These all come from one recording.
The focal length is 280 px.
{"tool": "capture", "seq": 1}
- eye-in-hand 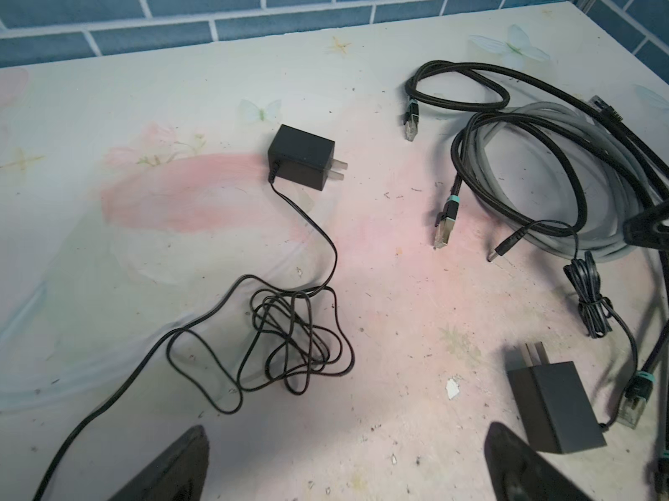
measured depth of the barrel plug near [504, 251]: 0.238 meters
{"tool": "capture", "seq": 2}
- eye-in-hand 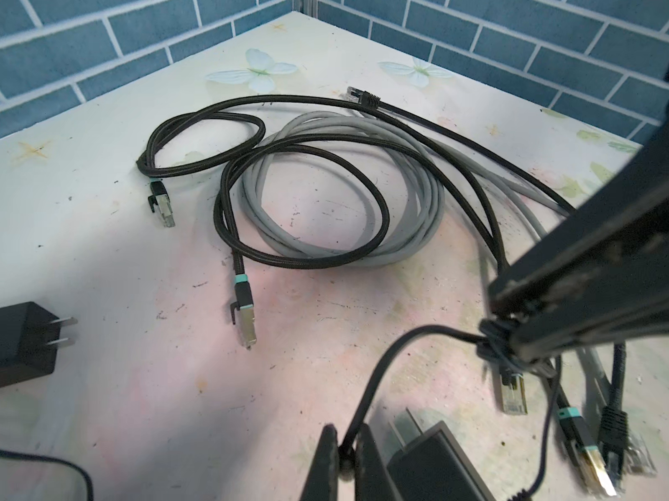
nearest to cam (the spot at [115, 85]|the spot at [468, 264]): The spot at [468, 264]
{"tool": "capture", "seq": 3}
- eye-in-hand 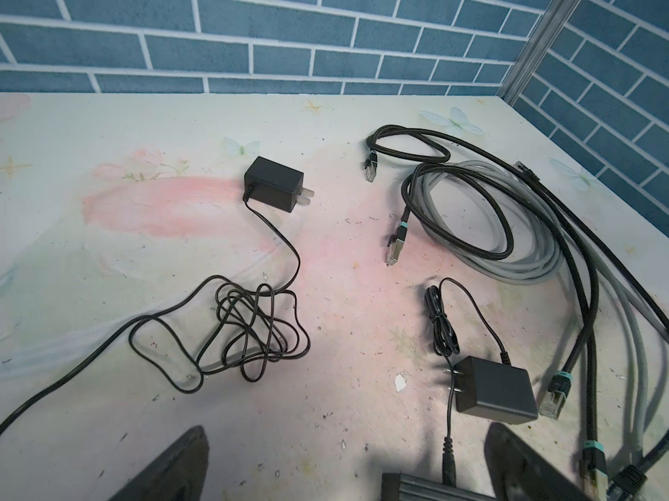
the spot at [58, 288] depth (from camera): 0.206 meters
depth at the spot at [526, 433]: 0.203 meters
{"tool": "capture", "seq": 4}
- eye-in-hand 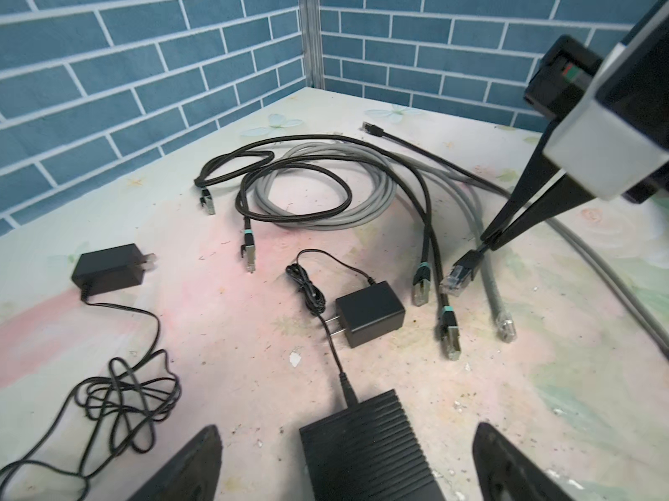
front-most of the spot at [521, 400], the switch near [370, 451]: The switch near [370, 451]
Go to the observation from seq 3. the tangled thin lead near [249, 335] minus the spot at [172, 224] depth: -0.050 meters
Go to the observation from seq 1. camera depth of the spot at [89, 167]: 0.247 meters
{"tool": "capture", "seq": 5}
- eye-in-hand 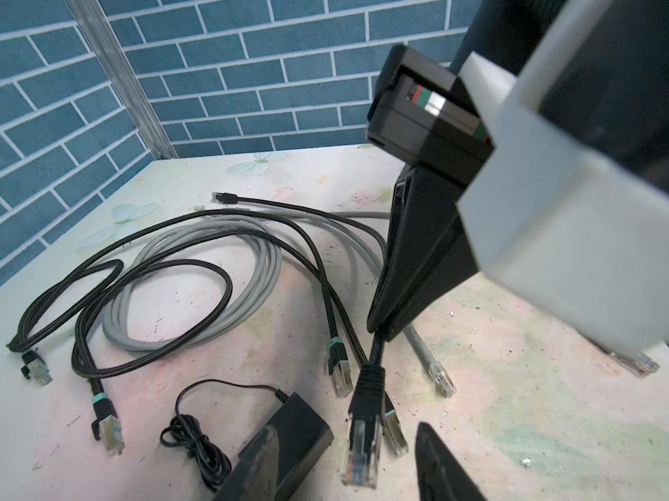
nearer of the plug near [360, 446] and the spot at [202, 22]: The plug near [360, 446]
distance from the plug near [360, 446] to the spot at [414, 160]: 0.097 meters
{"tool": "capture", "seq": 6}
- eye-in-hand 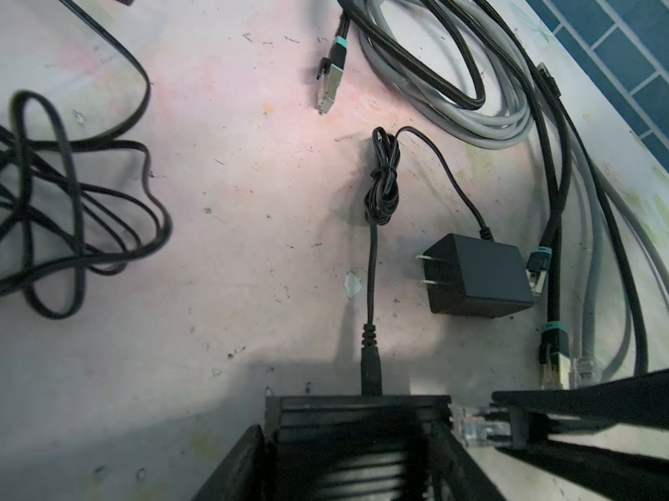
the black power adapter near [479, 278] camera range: 0.136 meters
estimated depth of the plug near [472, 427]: 0.090 meters
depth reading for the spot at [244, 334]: 0.113 meters
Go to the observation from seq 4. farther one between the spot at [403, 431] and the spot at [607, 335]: The spot at [607, 335]
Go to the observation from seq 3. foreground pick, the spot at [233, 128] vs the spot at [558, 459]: The spot at [558, 459]
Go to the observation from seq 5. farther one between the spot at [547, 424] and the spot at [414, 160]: The spot at [547, 424]
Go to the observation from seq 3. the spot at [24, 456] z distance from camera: 0.148 meters
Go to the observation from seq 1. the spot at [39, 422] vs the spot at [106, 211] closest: The spot at [39, 422]
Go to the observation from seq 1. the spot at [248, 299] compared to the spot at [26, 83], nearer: The spot at [248, 299]
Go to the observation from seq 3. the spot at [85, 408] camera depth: 0.166 meters
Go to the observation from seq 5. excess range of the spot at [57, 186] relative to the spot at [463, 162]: 0.375 meters
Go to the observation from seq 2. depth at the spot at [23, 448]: 0.146 meters
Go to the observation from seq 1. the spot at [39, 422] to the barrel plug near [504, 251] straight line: 0.339 meters
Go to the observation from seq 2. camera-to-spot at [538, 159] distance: 0.345 meters
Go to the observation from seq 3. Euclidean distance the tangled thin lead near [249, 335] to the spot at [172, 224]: 0.124 meters
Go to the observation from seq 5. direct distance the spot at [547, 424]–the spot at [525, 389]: 0.023 meters
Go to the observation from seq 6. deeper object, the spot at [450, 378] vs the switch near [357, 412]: The spot at [450, 378]
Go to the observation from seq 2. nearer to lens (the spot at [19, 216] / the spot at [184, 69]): The spot at [19, 216]
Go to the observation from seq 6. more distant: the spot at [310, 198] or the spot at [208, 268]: The spot at [310, 198]
